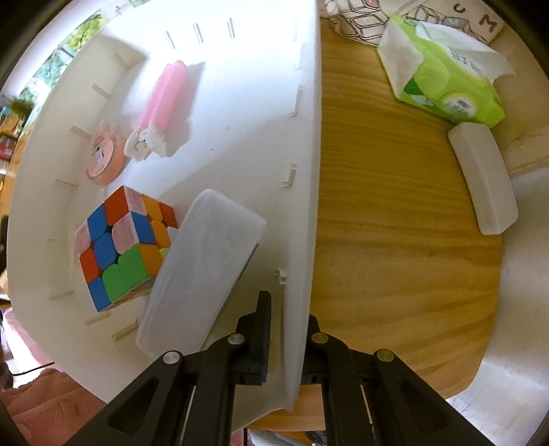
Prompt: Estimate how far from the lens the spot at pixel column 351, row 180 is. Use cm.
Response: Approximately 13.0 centimeters.

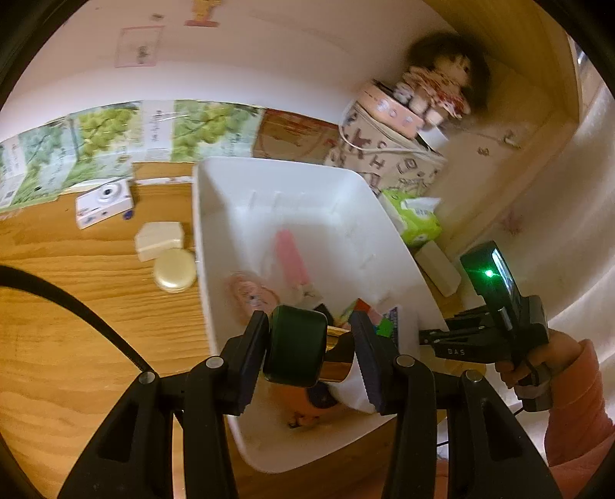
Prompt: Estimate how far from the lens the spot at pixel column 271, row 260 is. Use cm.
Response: Approximately 29.9 centimeters.

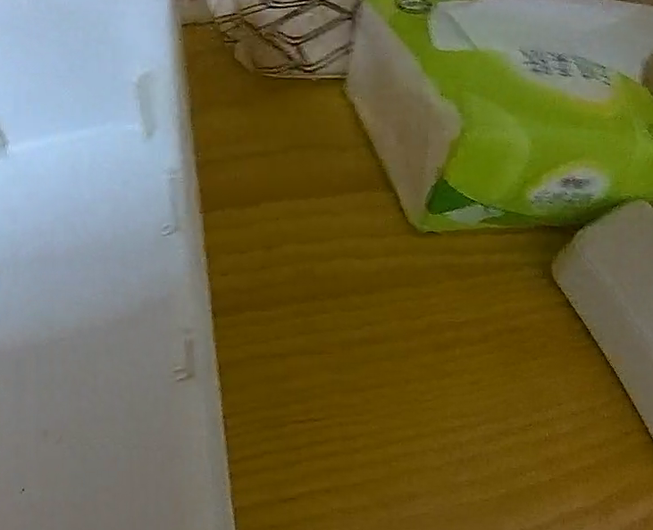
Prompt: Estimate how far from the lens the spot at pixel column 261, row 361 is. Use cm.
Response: Approximately 19.3 centimeters.

